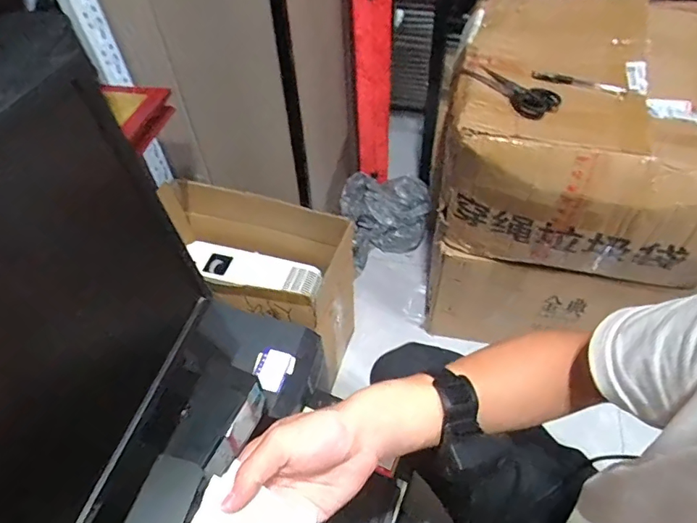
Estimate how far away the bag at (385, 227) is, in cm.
134.4
